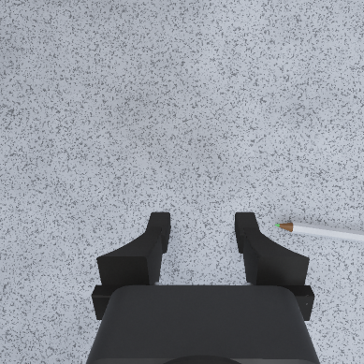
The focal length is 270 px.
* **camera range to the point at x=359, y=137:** 19 cm
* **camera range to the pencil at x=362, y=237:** 18 cm
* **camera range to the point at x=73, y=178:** 21 cm
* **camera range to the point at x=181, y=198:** 20 cm
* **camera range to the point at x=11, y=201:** 22 cm
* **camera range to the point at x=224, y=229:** 20 cm
